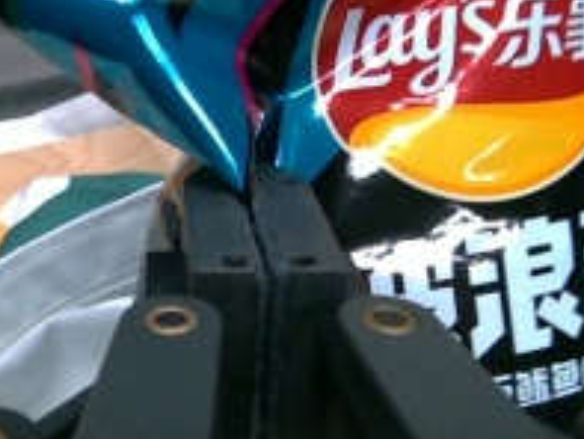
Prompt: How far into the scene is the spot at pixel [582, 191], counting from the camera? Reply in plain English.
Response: 4.4 in from the camera.

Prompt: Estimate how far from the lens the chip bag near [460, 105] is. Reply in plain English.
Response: Depth: 4.2 in.

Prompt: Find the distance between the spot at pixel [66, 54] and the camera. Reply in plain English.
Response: It's 3.6 in away.

